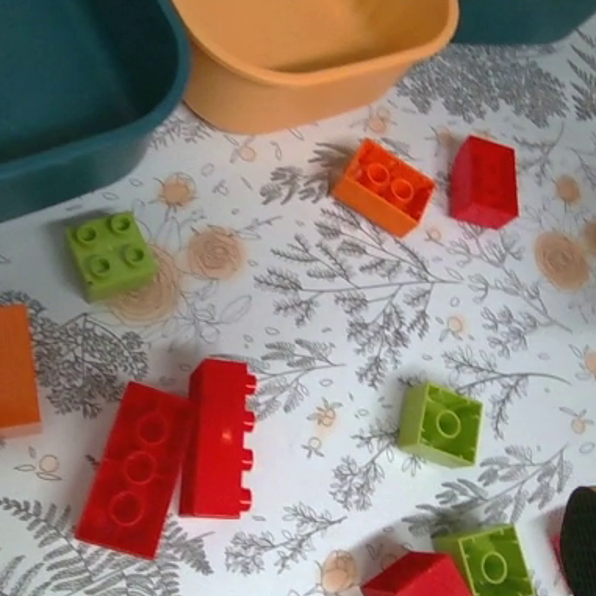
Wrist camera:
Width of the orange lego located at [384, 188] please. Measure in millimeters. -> 48
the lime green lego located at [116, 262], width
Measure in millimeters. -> 31
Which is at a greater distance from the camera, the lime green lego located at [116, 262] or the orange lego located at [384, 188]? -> orange lego
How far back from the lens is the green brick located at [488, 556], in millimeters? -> 276
